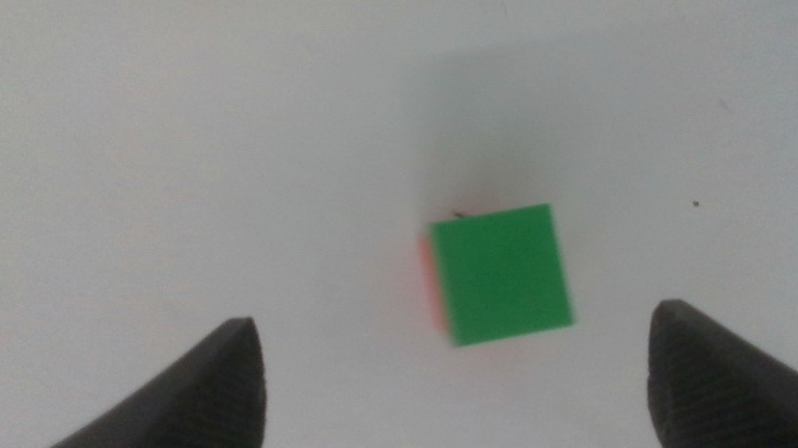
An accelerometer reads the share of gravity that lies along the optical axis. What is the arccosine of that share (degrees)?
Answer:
Roughly 5°
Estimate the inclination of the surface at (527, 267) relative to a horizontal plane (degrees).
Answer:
Roughly 9°
